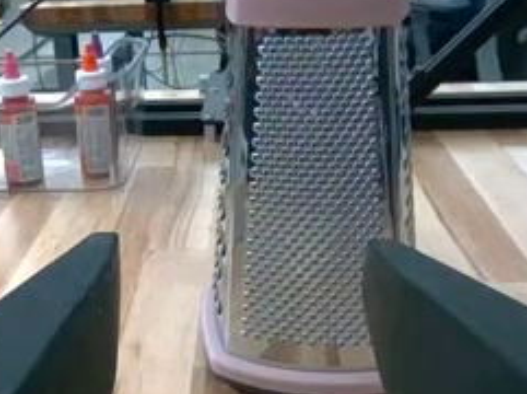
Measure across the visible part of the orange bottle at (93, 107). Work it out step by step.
Physical span ≈ 13.2 cm
Opposite edges: (89, 46), (99, 175)
Apparent span = √((99 − 89)² + (175 − 46)²) = 129 px
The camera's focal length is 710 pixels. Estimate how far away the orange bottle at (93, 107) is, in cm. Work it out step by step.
Distance = focal length × physical span / apparent span = 710 × 13.2 / 129 = 72.7 cm
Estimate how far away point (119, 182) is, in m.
0.741
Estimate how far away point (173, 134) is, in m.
0.891
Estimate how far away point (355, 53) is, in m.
0.345
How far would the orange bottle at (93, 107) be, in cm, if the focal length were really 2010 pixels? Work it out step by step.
Distance = focal length × physical span / apparent span = 2010 × 13.2 / 129 = 205.7 cm
